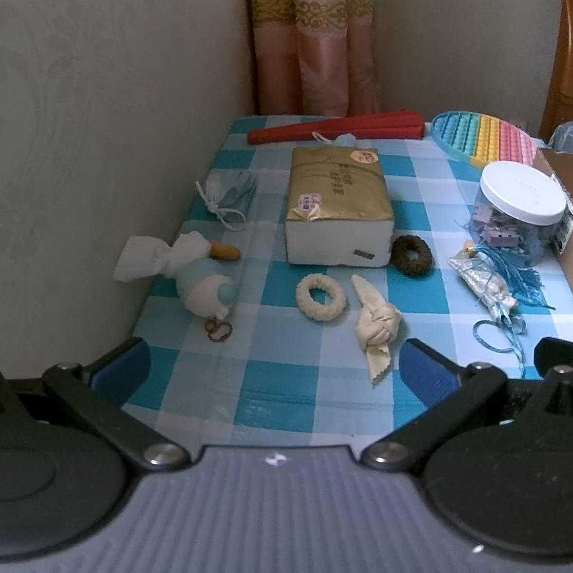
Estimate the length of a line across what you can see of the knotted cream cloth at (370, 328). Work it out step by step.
Real size: about 3.2 cm
Edge pixels: (355, 330), (398, 326)
Apparent size = sqrt((398 - 355)^2 + (330 - 326)^2) = 43 px
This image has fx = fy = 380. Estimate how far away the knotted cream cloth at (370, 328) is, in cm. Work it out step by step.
Depth = focal length * real size / apparent size = 380 * 3.2 / 43 = 28.3 cm
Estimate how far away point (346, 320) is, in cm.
30.2
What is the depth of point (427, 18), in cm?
96.6
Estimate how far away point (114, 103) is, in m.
0.256
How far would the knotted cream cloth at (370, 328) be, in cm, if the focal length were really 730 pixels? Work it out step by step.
Depth = focal length * real size / apparent size = 730 * 3.2 / 43 = 54.3 cm
